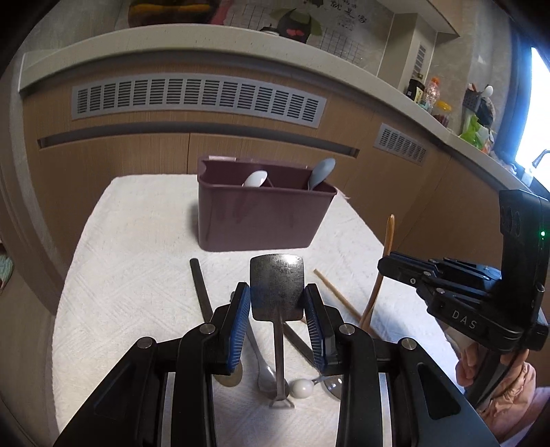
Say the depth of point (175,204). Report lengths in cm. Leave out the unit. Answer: 34.6
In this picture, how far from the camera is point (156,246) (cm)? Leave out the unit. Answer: 26.5
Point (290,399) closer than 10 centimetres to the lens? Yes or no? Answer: no
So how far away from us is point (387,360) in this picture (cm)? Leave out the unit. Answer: 6.0
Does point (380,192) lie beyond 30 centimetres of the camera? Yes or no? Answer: yes
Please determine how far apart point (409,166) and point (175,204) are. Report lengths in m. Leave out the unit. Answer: 0.737
